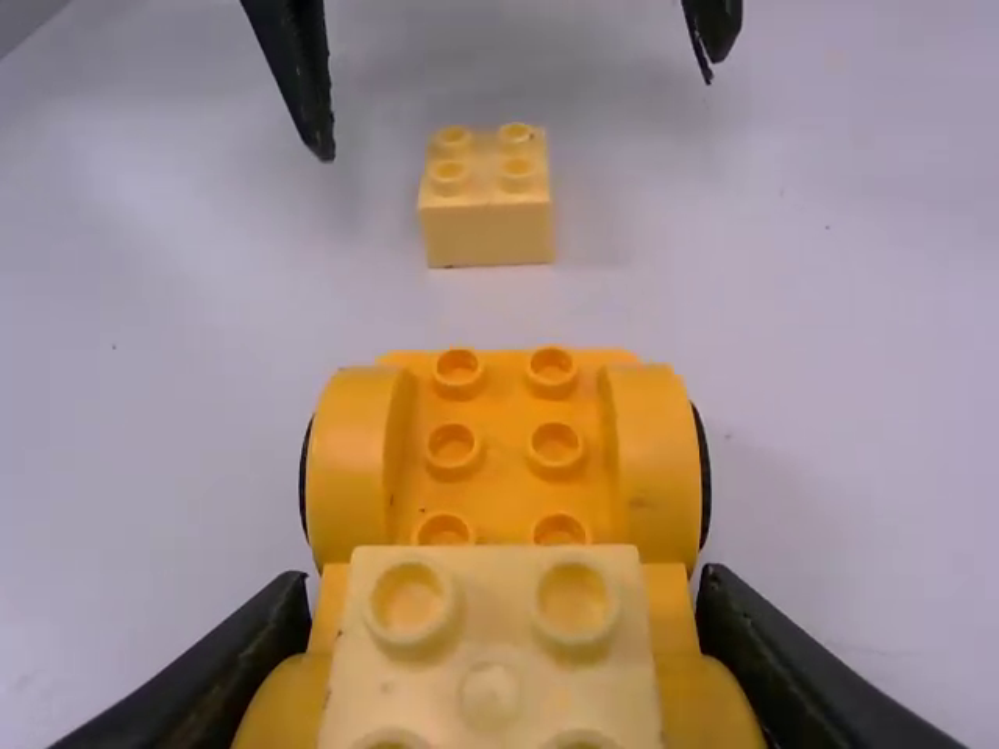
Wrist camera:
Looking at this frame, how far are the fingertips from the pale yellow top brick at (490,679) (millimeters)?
37 mm
